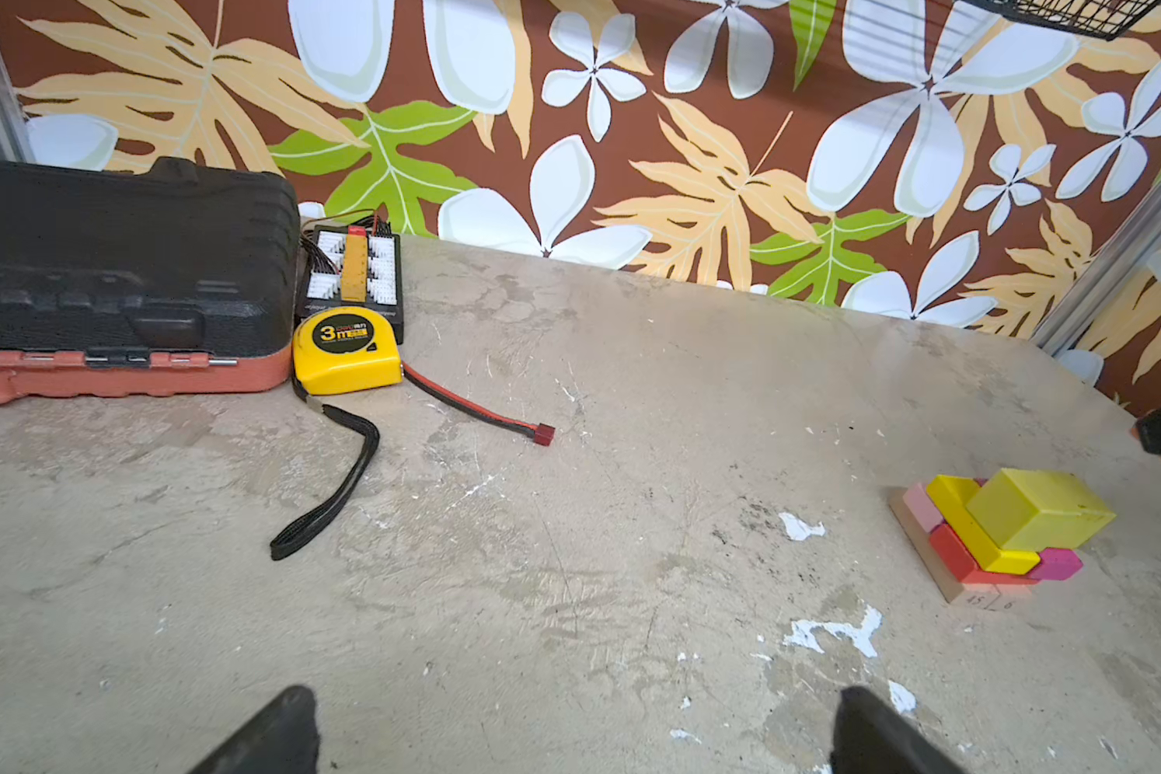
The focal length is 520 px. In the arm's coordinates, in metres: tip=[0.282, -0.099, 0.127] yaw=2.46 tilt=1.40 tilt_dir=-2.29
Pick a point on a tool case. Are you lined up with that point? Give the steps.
Tool case: at (50, 259)
Spot straight below the gripper: below the image
Gap right in the image ≈ -0.243 m
Gap up in the image ≈ 0.203 m
Image right, in the arm's axes = (cos(yaw), sin(yaw)) = (cos(2.46), sin(2.46)) = (-0.777, 0.630)
Image up, in the arm's axes = (-sin(yaw), cos(yaw)) = (-0.630, -0.777)
Move = gap right · image right + gap up · image up = -0.243 · (-0.777, 0.630) + 0.203 · (-0.630, -0.777) = (0.061, -0.311) m
Goal = tip + move = (0.282, -0.099) + (0.061, -0.311) = (0.343, -0.410) m
Distance to move = √(0.061² + (-0.311)²) = 0.317 m
Lined up (within 0.02 m)? 0.317 ≥ 0.02, so no
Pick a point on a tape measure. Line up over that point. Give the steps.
Tape measure: at (350, 349)
Spot straight below the gripper: below the image
Gap right in the image ≈ -0.112 m
Gap up in the image ≈ 0.229 m
Image right, in the arm's axes = (cos(yaw), sin(yaw)) = (cos(2.46), sin(2.46)) = (-0.777, 0.630)
Image up, in the arm's axes = (-sin(yaw), cos(yaw)) = (-0.630, -0.777)
Move = gap right · image right + gap up · image up = -0.112 · (-0.777, 0.630) + 0.229 · (-0.630, -0.777) = (-0.057, -0.248) m
Goal = tip + move = (0.282, -0.099) + (-0.057, -0.248) = (0.225, -0.347) m
Distance to move = √((-0.057)² + (-0.248)²) = 0.254 m
Lined up before moving (within 0.02 m)? 0.254 ≥ 0.02, so no
